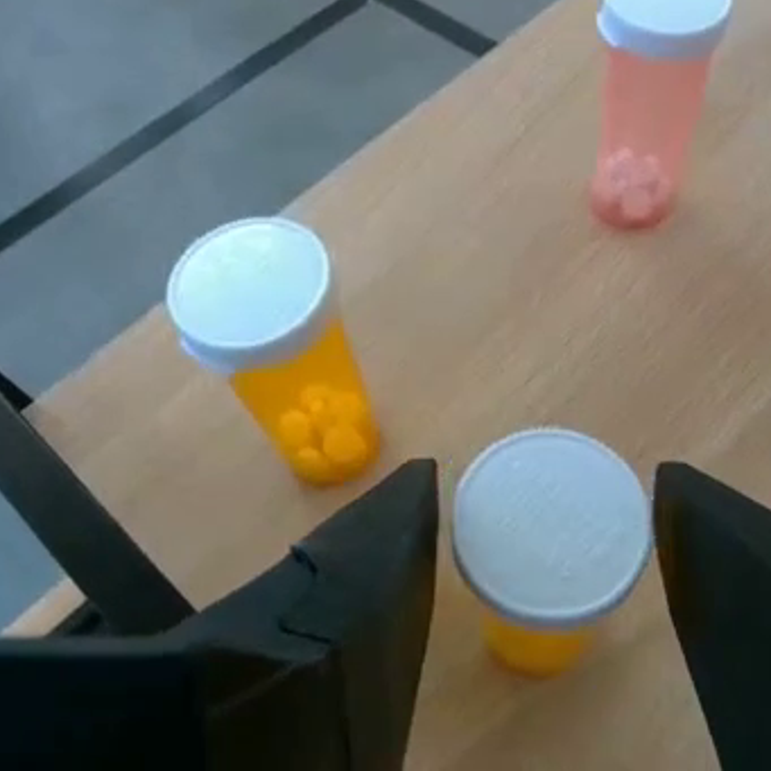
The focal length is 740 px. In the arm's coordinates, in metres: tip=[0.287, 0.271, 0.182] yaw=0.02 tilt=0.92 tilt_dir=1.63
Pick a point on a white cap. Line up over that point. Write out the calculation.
White cap: at (550, 503)
Where the gripper would land: (561, 498)
Offset right in the image ~ -0.002 m
Offset up in the image ~ -0.007 m
Image right, in the arm's axes = (cos(yaw), sin(yaw)) = (cos(0.02), sin(0.02)) = (1.000, 0.020)
Image up, in the arm's axes = (-sin(yaw), cos(yaw)) = (-0.020, 1.000)
Move = offset right * image right + offset up * image up = -0.002 * (1.000, 0.020) + (-0.007) * (-0.020, 1.000) = (-0.002, -0.007) m
New position = tip + move = (0.287, 0.271) + (-0.002, -0.007) = (0.285, 0.264) m
Distance to move = sqrt((-0.002)**2 + (-0.007)**2) = 0.007 m
Lined up before moving (within 0.02 m)? 0.007 < 0.02, so yes
